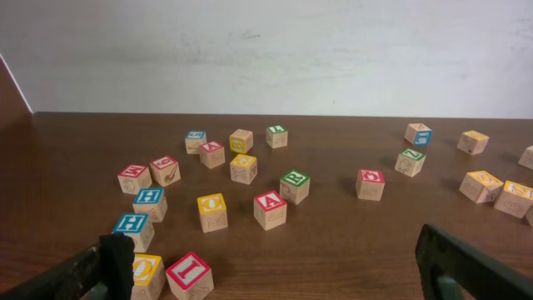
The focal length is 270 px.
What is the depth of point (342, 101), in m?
0.608
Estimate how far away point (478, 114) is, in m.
0.619
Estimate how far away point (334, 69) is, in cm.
57.1
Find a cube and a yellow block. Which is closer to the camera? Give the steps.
Cube: at (481, 187), depth ≈ 35.7 cm
Yellow block: at (211, 204), depth ≈ 31.7 cm
Comparison: 31.7 < 35.7
Closer: yellow block
